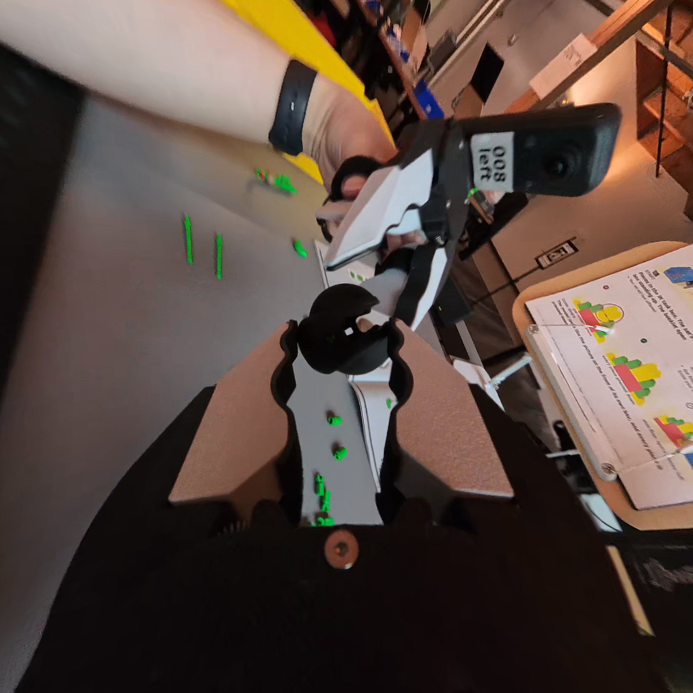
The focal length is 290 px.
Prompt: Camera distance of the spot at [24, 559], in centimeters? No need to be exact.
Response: That's 12 centimeters.

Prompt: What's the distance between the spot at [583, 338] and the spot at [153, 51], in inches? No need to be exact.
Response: About 21 inches.

